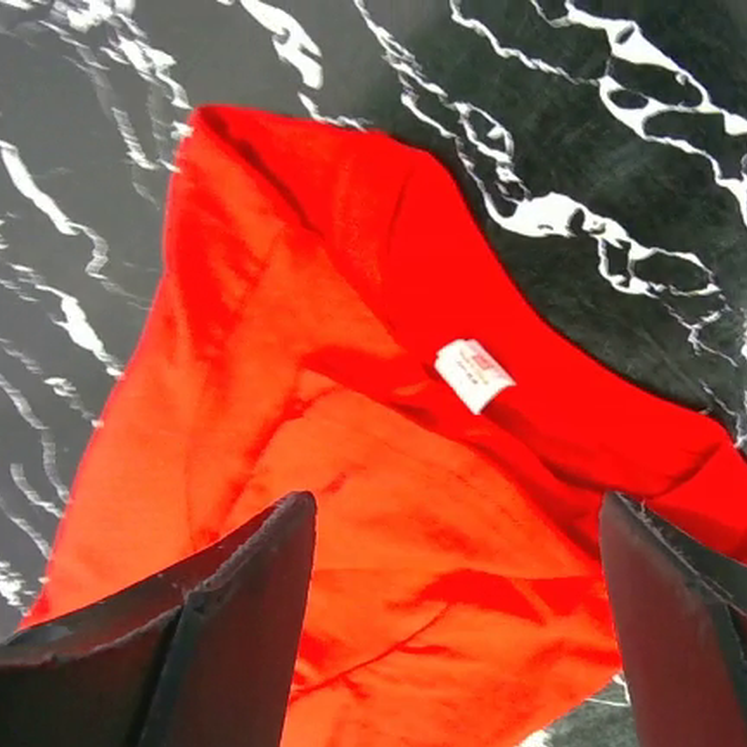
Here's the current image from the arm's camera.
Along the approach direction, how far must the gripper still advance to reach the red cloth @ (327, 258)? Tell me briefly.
14.5 centimeters along the approach axis.
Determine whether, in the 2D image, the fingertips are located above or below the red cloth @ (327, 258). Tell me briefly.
In the 2D image, the fingertips are below the red cloth @ (327, 258).
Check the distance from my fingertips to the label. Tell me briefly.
Estimated at 12.1 centimeters.
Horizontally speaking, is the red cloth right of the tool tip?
No
